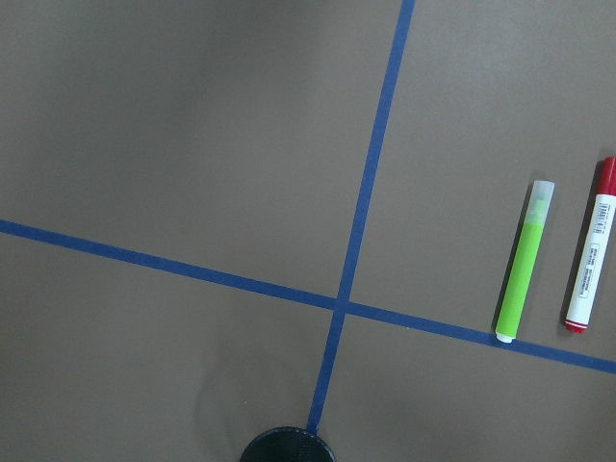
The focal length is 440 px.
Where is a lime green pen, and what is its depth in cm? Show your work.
Position in the image: (518, 283)
Edges: (503, 341), (545, 181)
Apparent size = sqrt((545 - 503)**2 + (341 - 181)**2) = 165 px
True size ~ 13.2 cm
Distance from the camera = focal length * true size / apparent size = 440 * 13.2 / 165 = 35.2 cm
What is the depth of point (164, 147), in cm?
36.2
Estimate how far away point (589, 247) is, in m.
0.355
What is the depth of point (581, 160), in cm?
36.3
